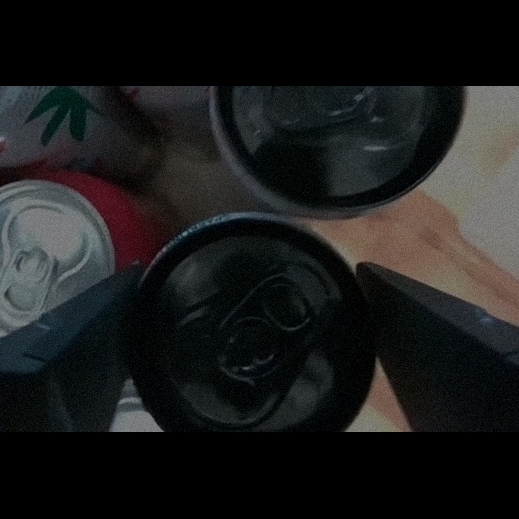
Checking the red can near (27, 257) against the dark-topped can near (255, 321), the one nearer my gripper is the dark-topped can.
